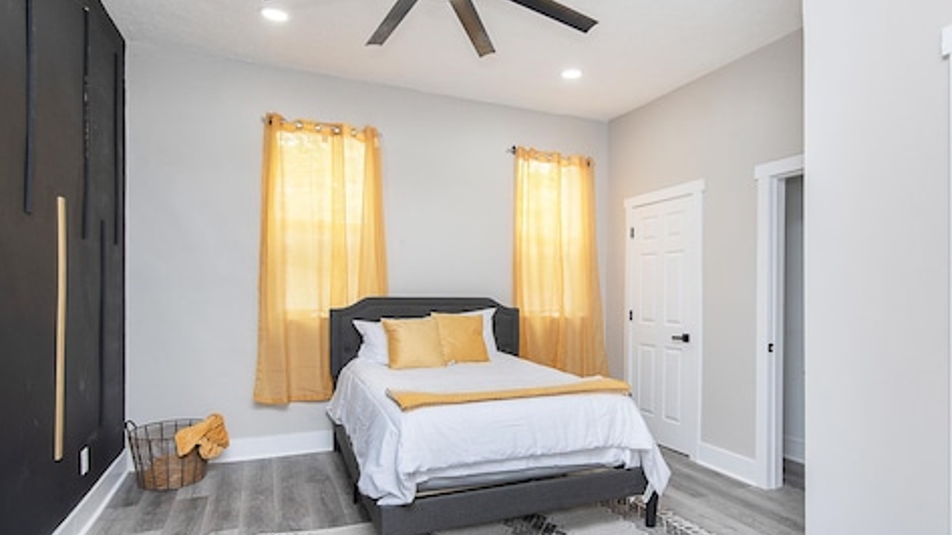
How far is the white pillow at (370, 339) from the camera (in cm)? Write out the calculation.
Opposite edges: (372, 321), (379, 364)
Physical size ≈ 31.8 cm
Apparent size = √((379 − 372)² + (364 − 321)²) = 44 px
Focal length ≈ 570 px
Distance from the camera = focal length × physical size / apparent size = 570 × 31.8 / 44 = 412.0 cm
